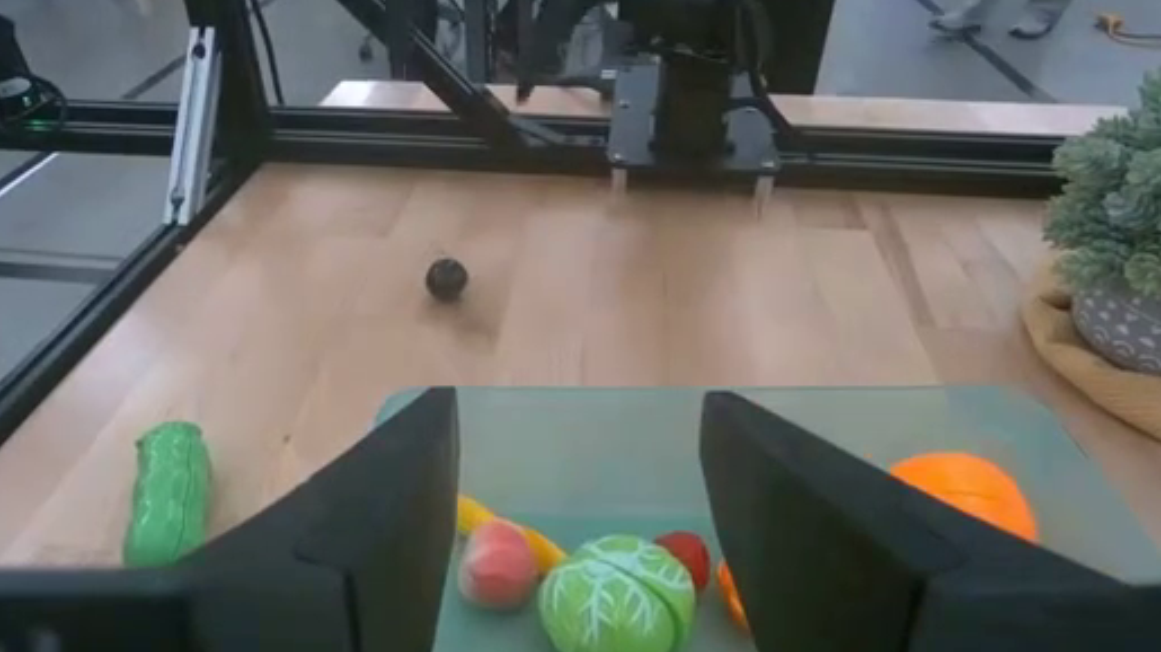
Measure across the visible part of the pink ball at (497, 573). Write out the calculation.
Actual span ≈ 3.1 cm
Edges: (487, 605), (513, 526)
Apparent span = sqrt((513 - 487)^2 + (605 - 526)^2) = 83 px
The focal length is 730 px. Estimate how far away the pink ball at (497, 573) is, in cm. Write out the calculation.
Depth = focal length * actual span / apparent span = 730 * 3.1 / 83 = 27.3 cm
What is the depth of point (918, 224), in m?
0.50
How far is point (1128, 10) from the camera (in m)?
3.36
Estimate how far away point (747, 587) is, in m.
0.09
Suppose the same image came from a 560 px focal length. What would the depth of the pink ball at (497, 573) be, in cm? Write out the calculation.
Depth = focal length * actual span / apparent span = 560 * 3.1 / 83 = 20.9 cm
